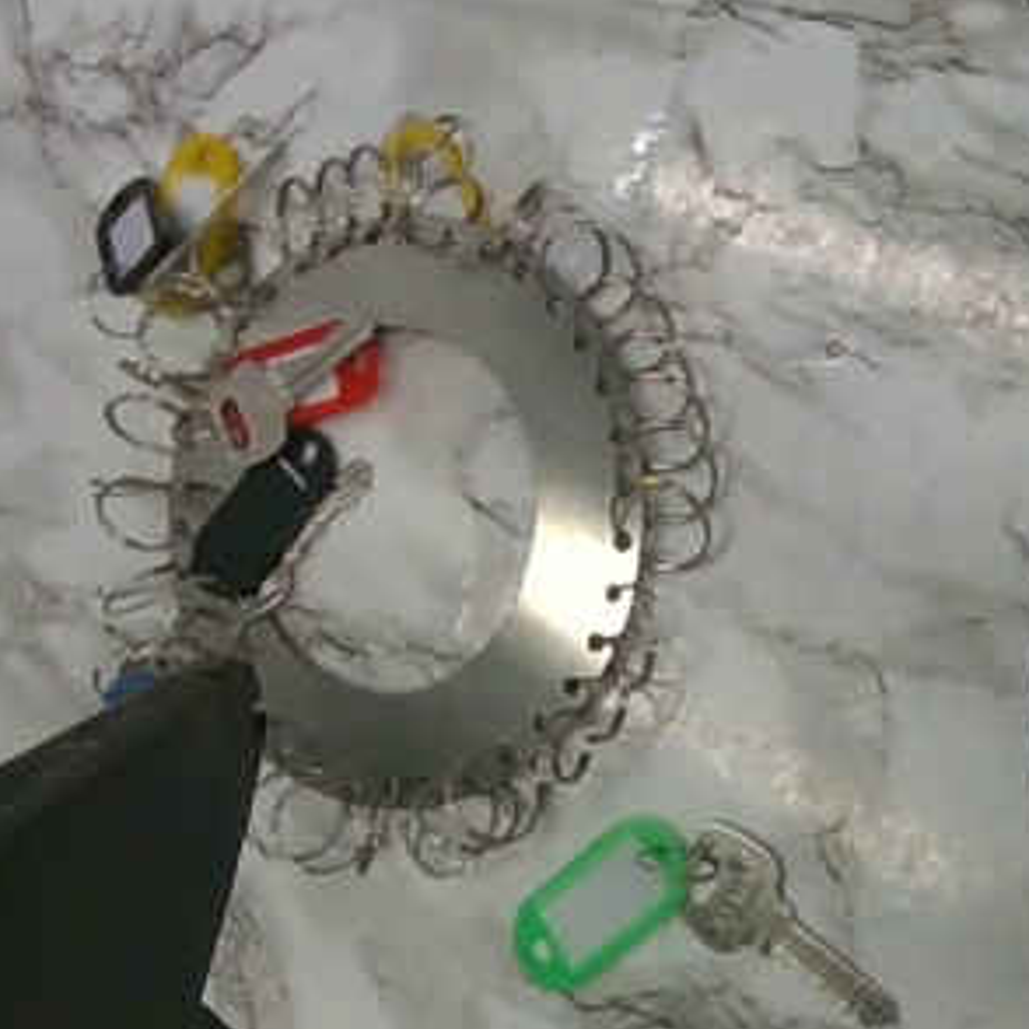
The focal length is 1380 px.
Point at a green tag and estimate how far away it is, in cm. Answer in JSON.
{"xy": [621, 890], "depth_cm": 29.5}
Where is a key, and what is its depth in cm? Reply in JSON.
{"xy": [736, 908], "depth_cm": 28.4}
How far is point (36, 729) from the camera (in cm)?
37.5
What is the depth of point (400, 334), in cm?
33.1
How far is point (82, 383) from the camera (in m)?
0.374
